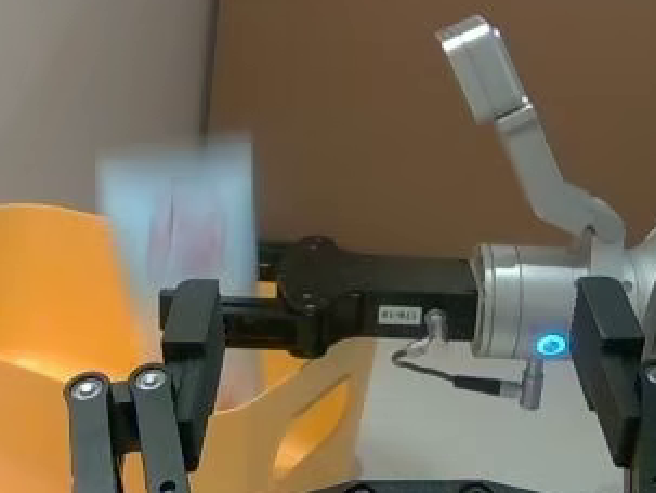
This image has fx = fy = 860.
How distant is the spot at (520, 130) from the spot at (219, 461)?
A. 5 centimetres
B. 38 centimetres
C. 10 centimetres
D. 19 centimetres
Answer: D. 19 centimetres
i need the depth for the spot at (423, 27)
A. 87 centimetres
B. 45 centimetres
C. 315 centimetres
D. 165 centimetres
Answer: A. 87 centimetres
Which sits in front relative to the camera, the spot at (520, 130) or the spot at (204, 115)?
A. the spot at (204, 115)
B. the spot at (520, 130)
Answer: B. the spot at (520, 130)
